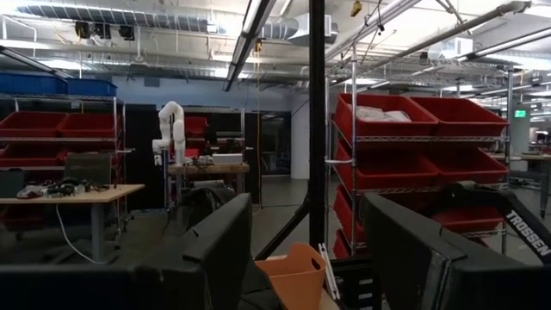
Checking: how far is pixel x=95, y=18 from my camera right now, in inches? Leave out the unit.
129.8
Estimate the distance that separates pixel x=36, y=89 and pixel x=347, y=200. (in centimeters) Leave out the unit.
346.5
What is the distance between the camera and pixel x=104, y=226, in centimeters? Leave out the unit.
262.5
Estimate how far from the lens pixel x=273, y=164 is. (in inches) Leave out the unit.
209.0
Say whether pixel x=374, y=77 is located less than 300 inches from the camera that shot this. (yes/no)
yes
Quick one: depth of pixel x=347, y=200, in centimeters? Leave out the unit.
181.2
